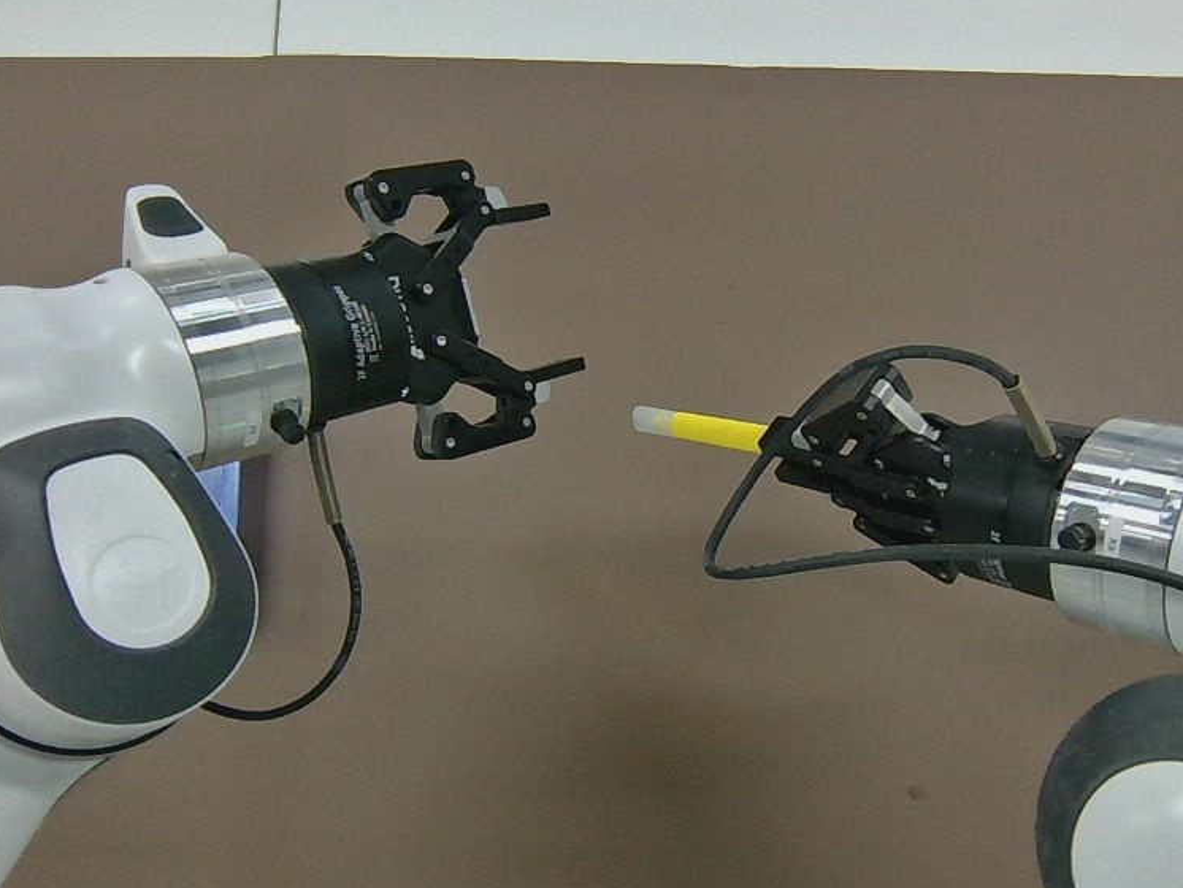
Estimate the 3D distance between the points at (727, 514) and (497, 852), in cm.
31.8
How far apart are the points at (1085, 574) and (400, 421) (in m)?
0.627
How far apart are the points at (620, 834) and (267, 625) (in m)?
0.323
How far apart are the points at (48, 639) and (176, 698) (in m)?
0.048
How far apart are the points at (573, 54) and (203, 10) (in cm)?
32.2
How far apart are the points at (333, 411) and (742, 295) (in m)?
0.469
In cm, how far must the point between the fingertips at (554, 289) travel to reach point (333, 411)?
16.0
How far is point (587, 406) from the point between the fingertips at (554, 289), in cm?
28.2
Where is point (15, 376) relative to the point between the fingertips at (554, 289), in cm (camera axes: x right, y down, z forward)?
-15.8, 7.2, -22.3
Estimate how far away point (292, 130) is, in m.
0.924
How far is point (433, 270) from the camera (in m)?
0.535
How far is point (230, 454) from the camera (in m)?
0.463
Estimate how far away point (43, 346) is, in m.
0.399
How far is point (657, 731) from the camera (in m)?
0.854
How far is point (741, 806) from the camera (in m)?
0.849
